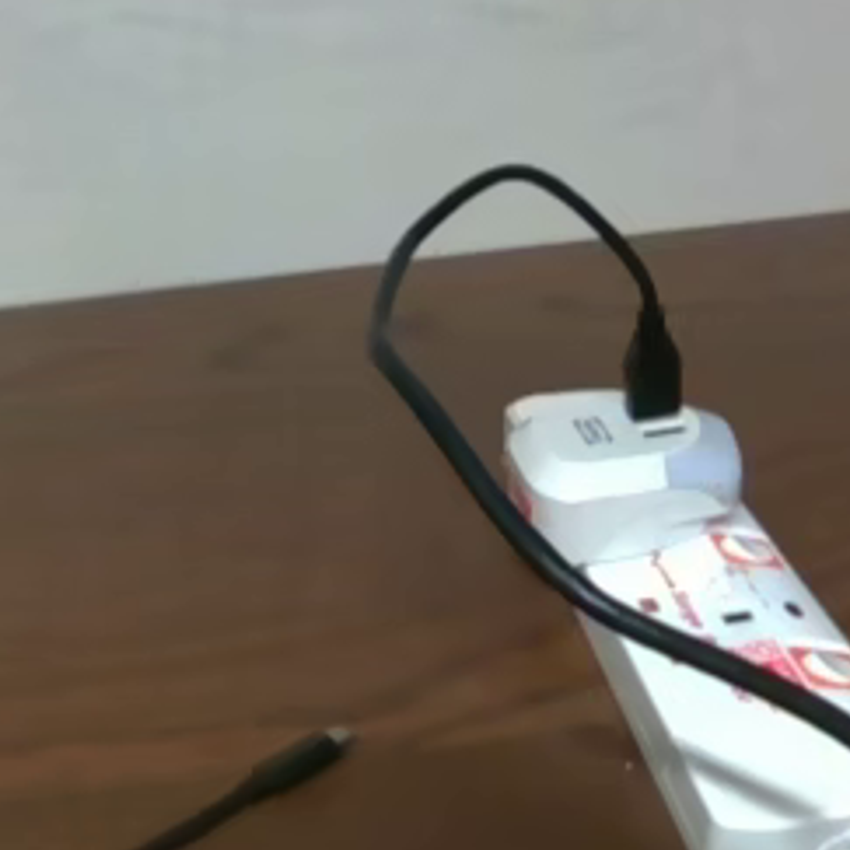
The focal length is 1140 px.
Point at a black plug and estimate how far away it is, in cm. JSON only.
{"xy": [655, 362], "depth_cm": 33.8}
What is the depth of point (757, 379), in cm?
47.2
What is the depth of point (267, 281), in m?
0.60
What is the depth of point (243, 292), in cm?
59.4
